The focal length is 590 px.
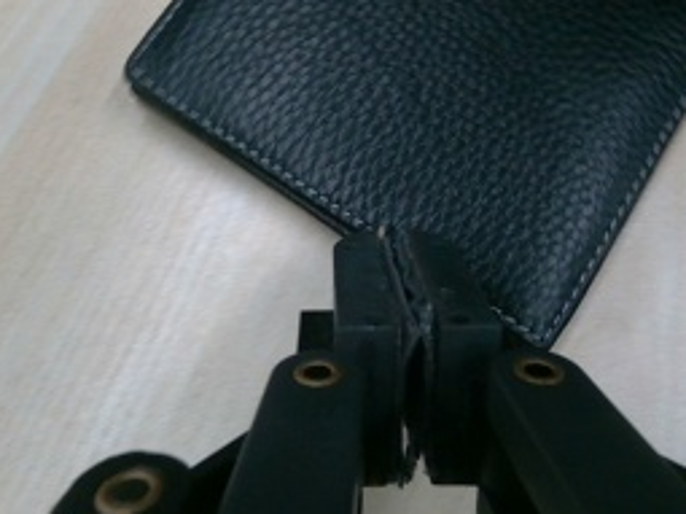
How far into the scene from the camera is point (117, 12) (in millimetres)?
132

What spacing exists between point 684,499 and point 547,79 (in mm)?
99

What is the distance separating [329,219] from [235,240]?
0.065ft

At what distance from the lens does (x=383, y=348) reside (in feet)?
0.226

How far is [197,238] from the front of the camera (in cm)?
11.9

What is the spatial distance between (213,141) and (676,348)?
4.03 inches

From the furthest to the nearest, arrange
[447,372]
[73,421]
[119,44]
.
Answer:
[119,44] → [73,421] → [447,372]

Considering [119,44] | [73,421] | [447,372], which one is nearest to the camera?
[447,372]

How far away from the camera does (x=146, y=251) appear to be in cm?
11.8

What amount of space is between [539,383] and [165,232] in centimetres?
8.3

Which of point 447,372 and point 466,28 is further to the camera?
point 466,28

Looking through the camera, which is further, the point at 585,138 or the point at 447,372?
the point at 585,138

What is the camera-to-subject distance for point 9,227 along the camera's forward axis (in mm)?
118

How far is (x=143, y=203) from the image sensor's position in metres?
0.120

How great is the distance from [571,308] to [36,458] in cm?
10.5

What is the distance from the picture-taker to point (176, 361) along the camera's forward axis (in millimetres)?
113

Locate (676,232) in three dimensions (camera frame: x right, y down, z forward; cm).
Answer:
(7.1, -0.5, 12.3)

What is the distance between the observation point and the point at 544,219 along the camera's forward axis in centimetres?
11.7

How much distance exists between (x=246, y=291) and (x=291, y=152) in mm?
30

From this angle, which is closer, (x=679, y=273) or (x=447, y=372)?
(x=447, y=372)

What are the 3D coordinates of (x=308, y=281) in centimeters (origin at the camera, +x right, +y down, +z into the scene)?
(-0.7, 0.5, 11.8)

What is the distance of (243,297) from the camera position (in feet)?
0.381

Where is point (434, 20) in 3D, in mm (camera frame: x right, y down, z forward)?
(20, -52, 127)
